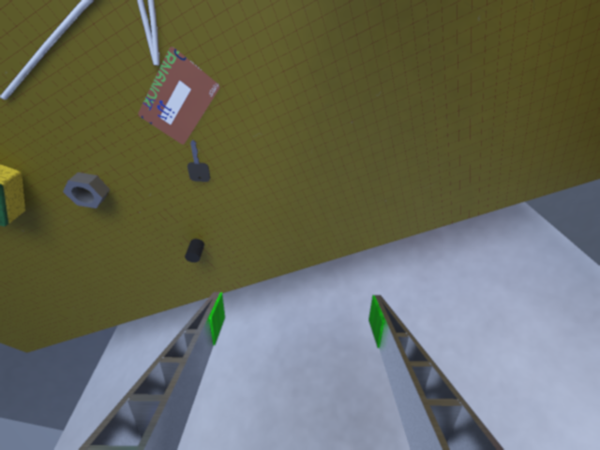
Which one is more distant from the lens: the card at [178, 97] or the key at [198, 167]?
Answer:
I'd go with the key.
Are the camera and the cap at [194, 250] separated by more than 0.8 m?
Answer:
Nope
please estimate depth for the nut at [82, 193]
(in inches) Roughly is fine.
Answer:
14 in.
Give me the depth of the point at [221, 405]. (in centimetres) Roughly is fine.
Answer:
56 cm.
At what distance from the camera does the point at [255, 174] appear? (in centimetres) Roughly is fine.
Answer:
35 cm from the camera.
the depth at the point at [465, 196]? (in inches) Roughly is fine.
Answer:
Around 15 in.
